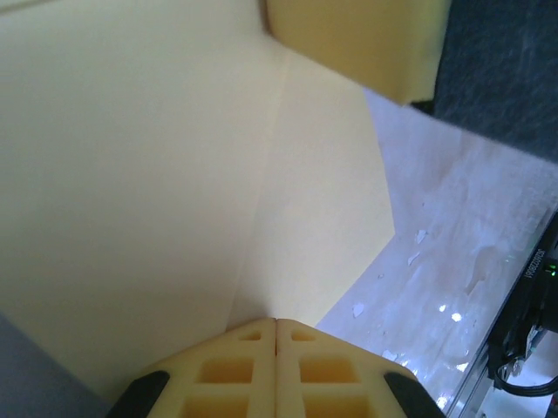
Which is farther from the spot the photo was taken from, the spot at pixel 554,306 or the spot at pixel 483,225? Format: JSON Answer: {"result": "spot at pixel 554,306"}
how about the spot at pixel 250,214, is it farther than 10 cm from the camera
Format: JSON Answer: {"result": false}
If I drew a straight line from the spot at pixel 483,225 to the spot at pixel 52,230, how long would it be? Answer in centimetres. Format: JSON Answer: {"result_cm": 22}
